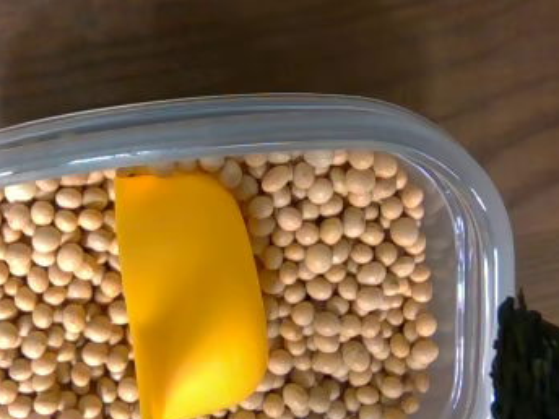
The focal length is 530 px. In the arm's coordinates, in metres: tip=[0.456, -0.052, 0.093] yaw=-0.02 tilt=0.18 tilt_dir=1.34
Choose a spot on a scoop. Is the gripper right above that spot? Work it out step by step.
Scoop: pixel (187, 259)
Spot straight below the gripper: (207, 288)
Offset right in the image ≈ -0.005 m
Offset up in the image ≈ 0.007 m
Image right, in the arm's axes = (cos(yaw), sin(yaw)) = (cos(-0.02), sin(-0.02)) = (1.000, -0.020)
Image up, in the arm's axes = (-sin(yaw), cos(yaw)) = (0.020, 1.000)
Move = offset right × image right + offset up × image up = -0.005 × (1.000, -0.020) + 0.007 × (0.020, 1.000) = (-0.005, 0.007) m
Target = tip + move = (0.456, -0.052) + (-0.005, 0.007) = (0.451, -0.045) m
Distance to move = √((-0.005)² + 0.007²) = 0.009 m
Lined up (within 0.02 m)? 0.009 < 0.02, so yes
